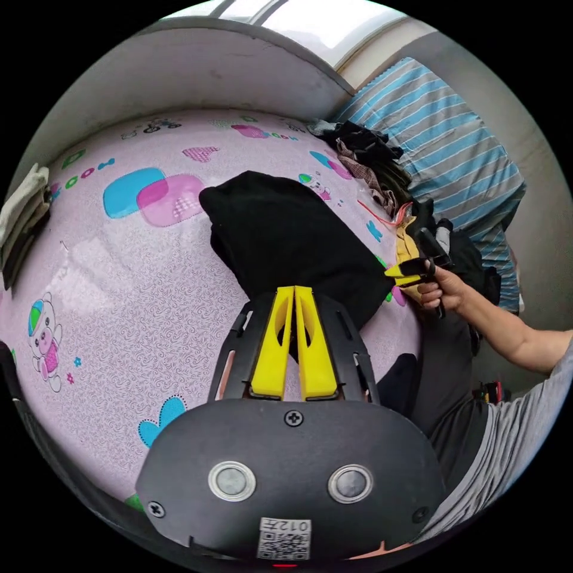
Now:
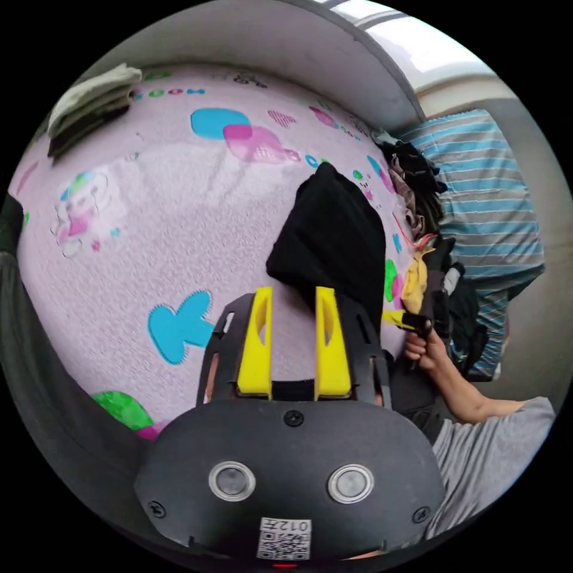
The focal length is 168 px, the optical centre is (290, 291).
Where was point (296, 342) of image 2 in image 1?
hidden
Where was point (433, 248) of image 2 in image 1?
[413, 217]
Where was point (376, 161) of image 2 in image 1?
[322, 153]
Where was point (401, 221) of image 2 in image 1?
[370, 204]
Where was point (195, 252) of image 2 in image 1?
[148, 360]
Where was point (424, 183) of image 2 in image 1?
[378, 155]
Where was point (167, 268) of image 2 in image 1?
[131, 385]
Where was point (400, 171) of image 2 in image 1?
[349, 153]
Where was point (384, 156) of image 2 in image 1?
[328, 145]
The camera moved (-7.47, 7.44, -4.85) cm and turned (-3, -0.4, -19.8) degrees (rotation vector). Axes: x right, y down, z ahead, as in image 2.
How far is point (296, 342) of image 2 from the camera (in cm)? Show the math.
In image 1: hidden, so can't triangulate
Depth ≈ 30.2 cm
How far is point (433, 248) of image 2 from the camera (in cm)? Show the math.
In image 1: (413, 217)
Lens distortion: too large to triangulate
Depth ≈ 88.1 cm
